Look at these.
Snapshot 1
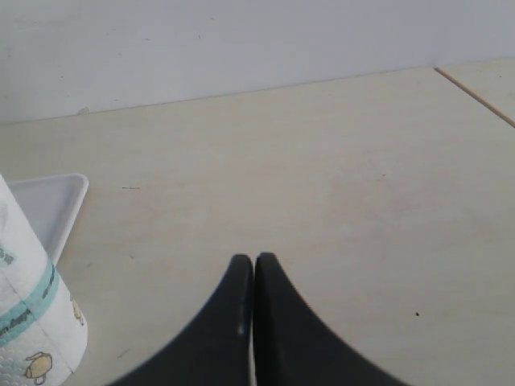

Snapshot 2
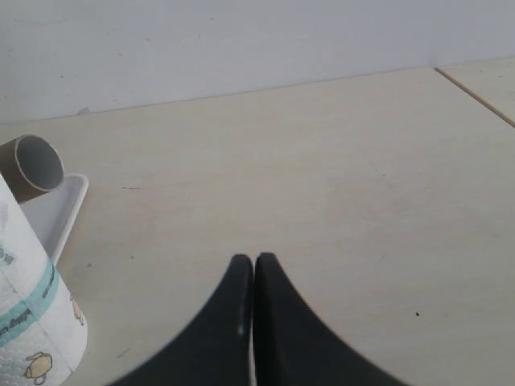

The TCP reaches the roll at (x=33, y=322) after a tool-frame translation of 14cm left, 10cm down and 11cm forward.
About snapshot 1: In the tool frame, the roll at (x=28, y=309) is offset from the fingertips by 14cm left, 9cm down and 11cm forward.
